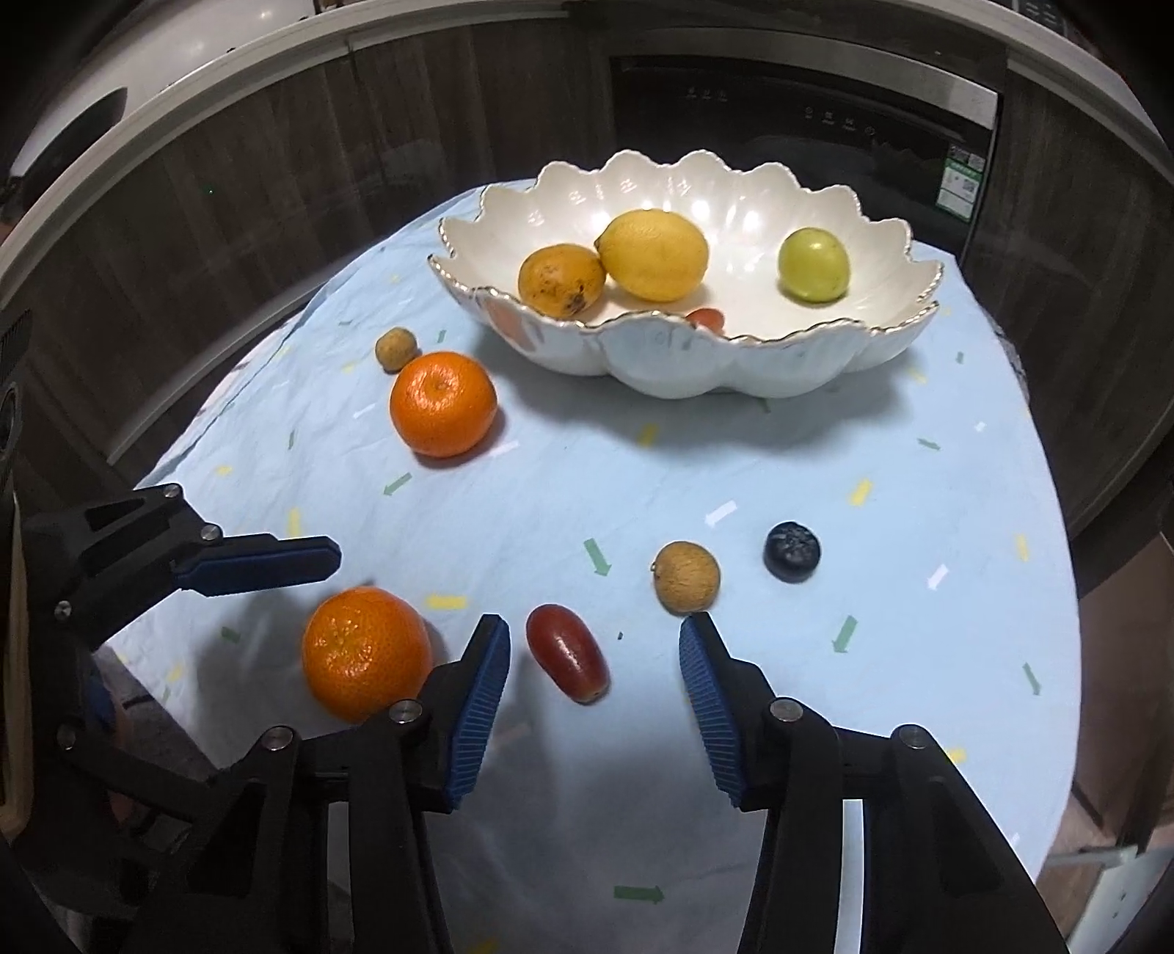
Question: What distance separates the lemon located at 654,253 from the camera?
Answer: About 20.8 cm

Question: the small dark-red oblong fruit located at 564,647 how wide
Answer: About 1.8 cm

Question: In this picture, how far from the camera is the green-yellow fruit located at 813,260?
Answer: About 21.5 cm

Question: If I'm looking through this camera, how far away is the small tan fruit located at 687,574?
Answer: About 13.7 cm

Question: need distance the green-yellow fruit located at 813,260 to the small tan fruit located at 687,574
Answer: About 20.9 cm

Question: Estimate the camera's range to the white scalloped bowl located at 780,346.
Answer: About 13.4 cm

